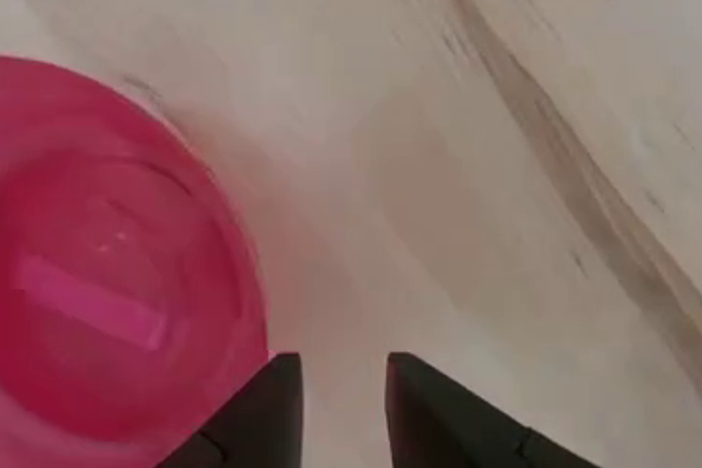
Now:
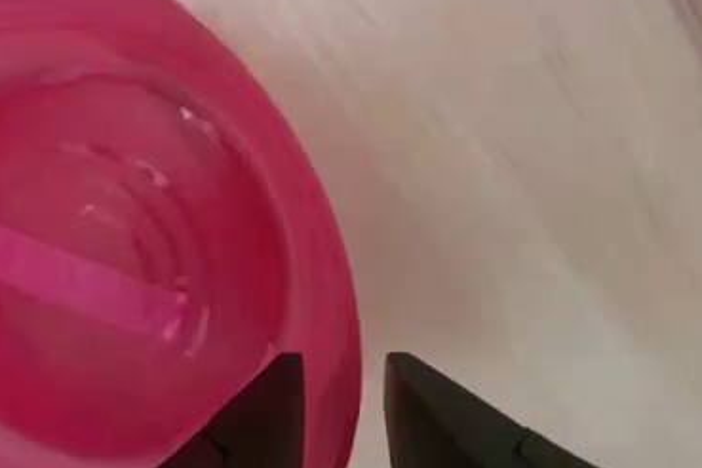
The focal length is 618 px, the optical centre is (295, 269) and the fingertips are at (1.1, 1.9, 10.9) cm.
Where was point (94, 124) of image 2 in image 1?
[104, 187]
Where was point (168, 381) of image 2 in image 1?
[155, 377]
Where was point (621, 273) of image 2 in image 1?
[485, 303]
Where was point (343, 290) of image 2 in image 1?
[259, 309]
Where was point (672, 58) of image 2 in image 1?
[514, 150]
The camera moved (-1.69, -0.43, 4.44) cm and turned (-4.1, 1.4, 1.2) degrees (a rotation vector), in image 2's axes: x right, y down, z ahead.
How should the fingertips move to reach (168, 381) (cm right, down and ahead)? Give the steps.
In image 1: (155, 377)
Lens distortion: small
Without the rotation = (155, 377) rotated by (4.1, -1.4, -1.2) degrees = (142, 335)
Shift in y = 335 - 381 = -46 px
Pixels from centre = 335 - 269 = 66 px
Depth = (focal length * move down - pixels from centre * move ahead) / shift = (618 * (-0.43) - 66 * 4.44) / (-46) = (-265.74 - 293.04) / (-46) = -558.78 / (-46) = 12.1 cm
Right of the camera = (x - centre x) * depth / focal length = (168 - 295) * 12.1 / 618 = -2.5 cm
Down from the camera = (y - centre y) * depth / focal length = (381 - 269) * 12.1 / 618 = 2.2 cm
From the fingertips = (right, down, depth) - fingertips = (-2.5, 2.2, 12.1) - (1.1, 1.9, 10.9) = (-3.6, 0.3, 1.2) cm
Between the fingers? maybe
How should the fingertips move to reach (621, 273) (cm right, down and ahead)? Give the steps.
In image 1: (485, 303)
Lens distortion: small
Without the rotation = (485, 303) rotated by (4.1, -1.4, -1.2) degrees = (469, 255)
Shift in x = 469 - 621 = -152 px
Pixels from centre = 469 - 295 = 174 px
Depth = (focal length * move right - pixels from centre * move ahead) / shift = (618 * (-1.69) - 174 * 4.44) / (-152) = (-1044.42 - 772.56) / (-152) = -1816.98 / (-152) = 12.0 cm
Right of the camera = (x - centre x) * depth / focal length = (621 - 295) * 12.0 / 618 = 6.3 cm
Down from the camera = (y - centre y) * depth / focal length = (273 - 269) * 12.0 / 618 = 0.1 cm
From the fingertips = (right, down, depth) - fingertips = (6.3, 0.1, 12.0) - (1.1, 1.9, 10.9) = (5.2, -1.8, 1.1) cm
Between the fingers? no
